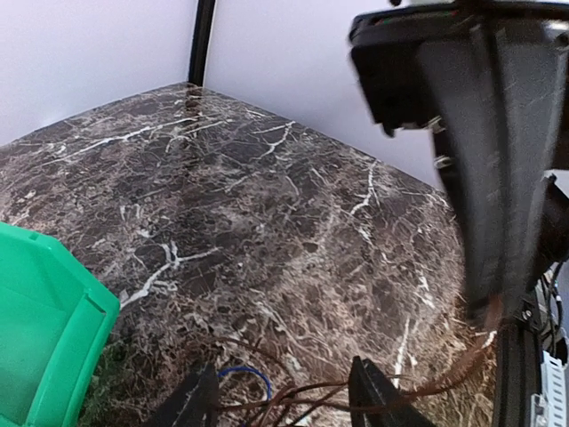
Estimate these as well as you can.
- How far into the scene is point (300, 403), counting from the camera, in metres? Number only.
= 0.188
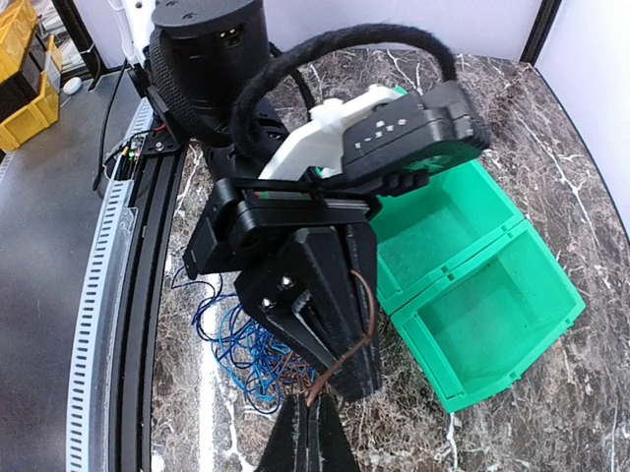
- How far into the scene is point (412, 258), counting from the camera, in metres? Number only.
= 0.385
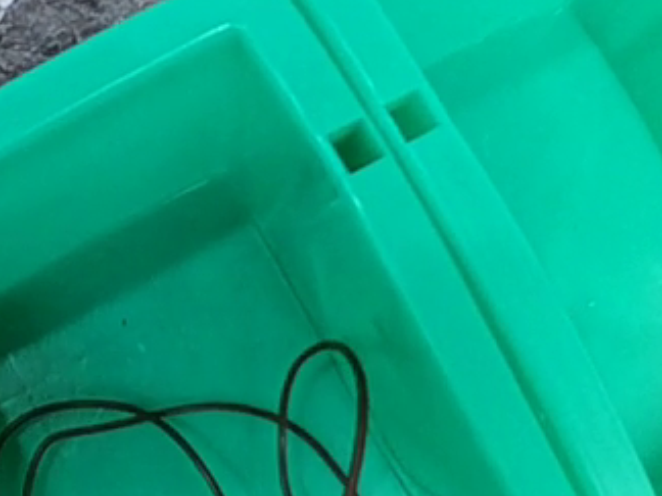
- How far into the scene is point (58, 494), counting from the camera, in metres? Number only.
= 0.155
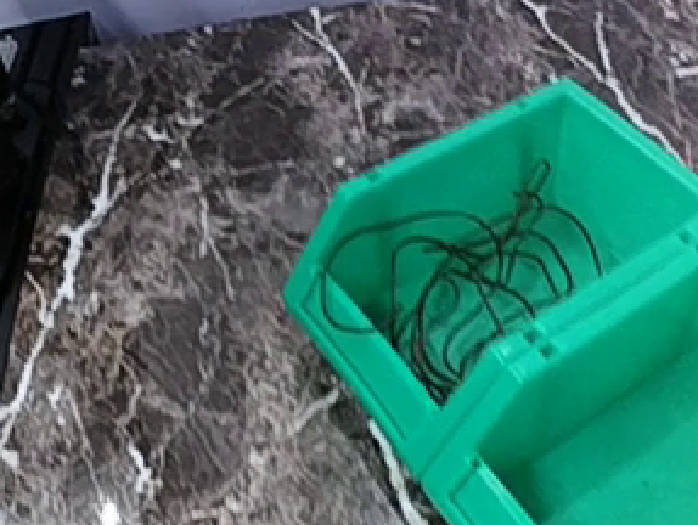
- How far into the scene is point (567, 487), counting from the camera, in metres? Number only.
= 0.350
